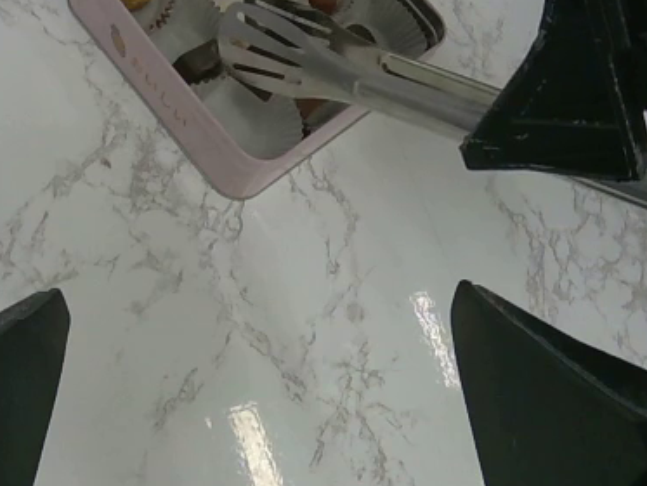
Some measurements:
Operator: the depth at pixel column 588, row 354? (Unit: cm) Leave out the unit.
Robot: 10.7
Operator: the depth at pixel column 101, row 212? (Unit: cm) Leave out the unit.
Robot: 38.3
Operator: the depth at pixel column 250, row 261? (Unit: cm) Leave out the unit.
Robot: 41.0
